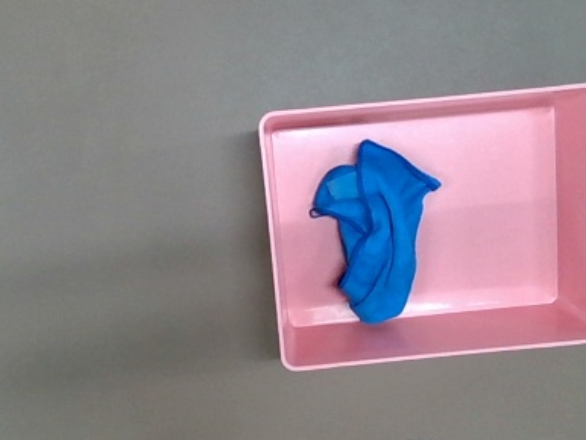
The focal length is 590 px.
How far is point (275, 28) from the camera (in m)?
0.60
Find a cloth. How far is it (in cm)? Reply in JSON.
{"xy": [378, 231], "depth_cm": 60.1}
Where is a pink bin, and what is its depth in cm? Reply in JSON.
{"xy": [436, 102], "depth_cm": 52.4}
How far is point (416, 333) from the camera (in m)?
0.61
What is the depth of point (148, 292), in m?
0.64
